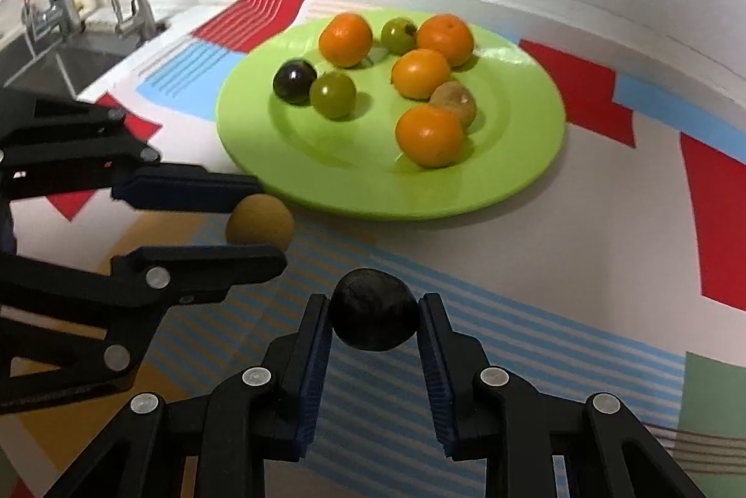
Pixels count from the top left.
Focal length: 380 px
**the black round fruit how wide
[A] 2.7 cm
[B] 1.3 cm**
[A]

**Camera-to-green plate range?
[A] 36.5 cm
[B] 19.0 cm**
[B]

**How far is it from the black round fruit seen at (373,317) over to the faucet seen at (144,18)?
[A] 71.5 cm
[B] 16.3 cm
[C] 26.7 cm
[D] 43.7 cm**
[D]

